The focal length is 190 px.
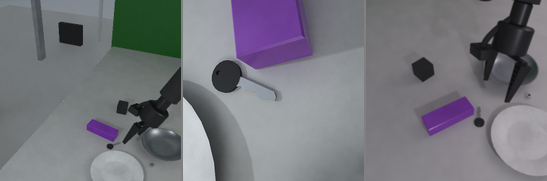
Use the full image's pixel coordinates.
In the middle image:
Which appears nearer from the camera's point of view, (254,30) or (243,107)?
(254,30)

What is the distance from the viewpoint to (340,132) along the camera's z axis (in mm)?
118

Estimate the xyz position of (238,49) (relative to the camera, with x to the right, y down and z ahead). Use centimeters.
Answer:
(-2.1, -2.5, 11.7)

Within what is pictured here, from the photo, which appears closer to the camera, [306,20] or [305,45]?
[305,45]

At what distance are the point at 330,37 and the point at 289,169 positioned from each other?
0.091 m

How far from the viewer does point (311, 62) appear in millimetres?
132

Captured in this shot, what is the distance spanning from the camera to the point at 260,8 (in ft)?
0.380

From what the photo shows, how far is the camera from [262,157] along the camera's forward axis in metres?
0.133

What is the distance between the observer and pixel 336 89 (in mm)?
123

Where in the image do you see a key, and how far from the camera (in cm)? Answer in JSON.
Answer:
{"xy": [236, 80], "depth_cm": 14.6}

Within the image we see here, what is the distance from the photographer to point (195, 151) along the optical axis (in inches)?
5.44

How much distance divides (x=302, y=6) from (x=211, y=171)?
12.4cm

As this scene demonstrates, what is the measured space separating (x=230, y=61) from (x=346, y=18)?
88 millimetres

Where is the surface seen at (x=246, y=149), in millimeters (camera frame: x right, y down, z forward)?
(-19, 42, 138)

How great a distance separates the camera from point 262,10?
4.54 inches

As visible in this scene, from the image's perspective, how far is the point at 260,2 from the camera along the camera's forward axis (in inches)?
4.59

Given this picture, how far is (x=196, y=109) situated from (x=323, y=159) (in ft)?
0.347
